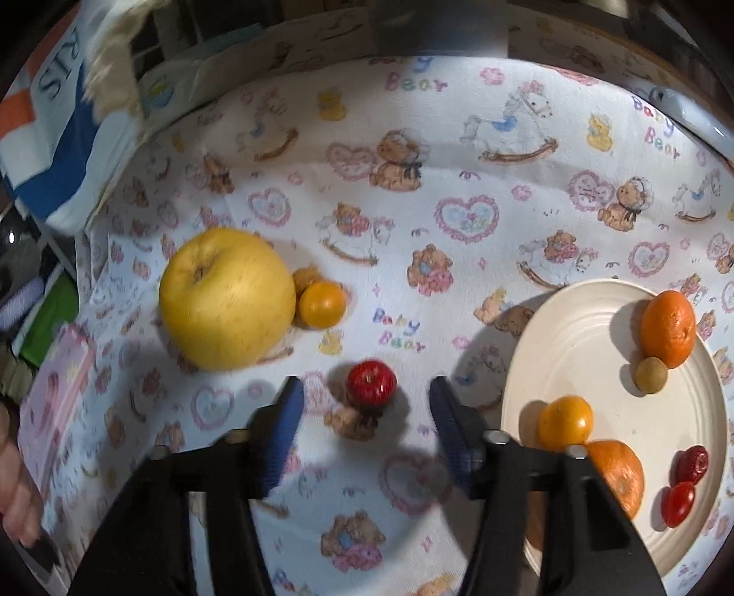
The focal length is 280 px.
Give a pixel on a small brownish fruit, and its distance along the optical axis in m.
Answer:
(306, 276), 0.184 m

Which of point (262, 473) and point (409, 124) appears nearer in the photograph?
point (262, 473)

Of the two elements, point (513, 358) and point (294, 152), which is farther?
point (294, 152)

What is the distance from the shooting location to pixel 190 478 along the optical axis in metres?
0.056

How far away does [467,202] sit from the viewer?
0.138m

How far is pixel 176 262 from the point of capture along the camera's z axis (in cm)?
13.2

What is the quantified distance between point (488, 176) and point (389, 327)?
0.105 m

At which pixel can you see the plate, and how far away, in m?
(574, 321), 0.136 m

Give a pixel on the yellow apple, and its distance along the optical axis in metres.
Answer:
(227, 298), 0.121 metres

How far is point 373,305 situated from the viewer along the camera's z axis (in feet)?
0.609

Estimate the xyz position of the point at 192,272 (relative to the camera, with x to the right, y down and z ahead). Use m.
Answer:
(-0.095, -0.020, 0.131)

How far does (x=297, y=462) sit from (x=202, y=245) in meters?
0.127

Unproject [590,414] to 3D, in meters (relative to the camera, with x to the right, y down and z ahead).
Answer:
(0.101, 0.048, 0.091)

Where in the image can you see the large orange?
(617, 472)

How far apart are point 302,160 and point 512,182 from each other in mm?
116

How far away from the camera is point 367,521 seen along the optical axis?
4.13 inches

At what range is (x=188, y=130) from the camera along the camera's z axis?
139 mm

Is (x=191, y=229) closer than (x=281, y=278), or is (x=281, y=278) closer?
(x=281, y=278)

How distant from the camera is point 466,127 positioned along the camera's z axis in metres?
0.103

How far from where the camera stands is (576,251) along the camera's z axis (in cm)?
13.3

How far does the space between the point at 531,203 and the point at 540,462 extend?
0.406 ft
